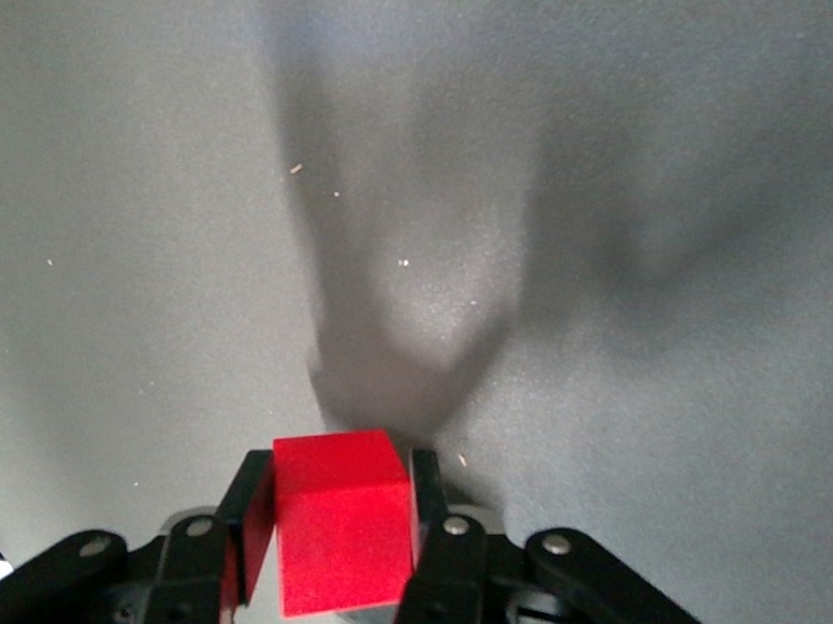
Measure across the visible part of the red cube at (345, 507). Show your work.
True size: about 4.4 cm
Opposite edges: (341, 433), (351, 609)
Size in pixels = sqrt((351 - 341)^2 + (609 - 433)^2) = 176 px
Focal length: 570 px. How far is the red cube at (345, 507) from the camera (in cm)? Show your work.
Depth = focal length * true size / size in pixels = 570 * 4.4 / 176 = 14.2 cm
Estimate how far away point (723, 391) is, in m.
0.137
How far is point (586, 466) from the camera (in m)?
0.162
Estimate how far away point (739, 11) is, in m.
0.100
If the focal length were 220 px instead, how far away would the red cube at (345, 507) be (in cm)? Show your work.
Depth = focal length * true size / size in pixels = 220 * 4.4 / 176 = 5.5 cm
